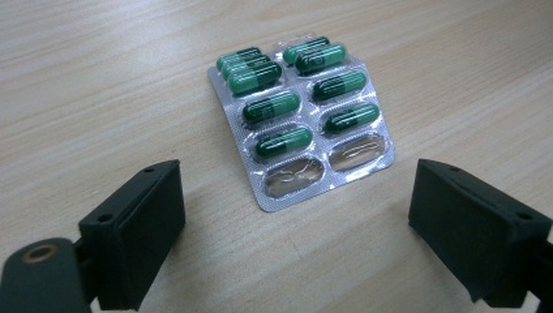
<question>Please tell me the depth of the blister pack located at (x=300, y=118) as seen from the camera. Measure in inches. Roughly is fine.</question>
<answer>approx. 4in</answer>
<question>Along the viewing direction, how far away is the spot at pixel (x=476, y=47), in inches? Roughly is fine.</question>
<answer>approx. 6in</answer>
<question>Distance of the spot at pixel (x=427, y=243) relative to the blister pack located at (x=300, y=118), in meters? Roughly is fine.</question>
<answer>approx. 0.06m</answer>
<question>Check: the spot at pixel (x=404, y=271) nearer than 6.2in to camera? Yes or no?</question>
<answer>yes</answer>
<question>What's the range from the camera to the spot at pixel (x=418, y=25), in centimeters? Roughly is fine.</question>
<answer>approx. 16cm</answer>
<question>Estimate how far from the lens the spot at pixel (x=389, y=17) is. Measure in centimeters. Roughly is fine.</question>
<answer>approx. 16cm</answer>
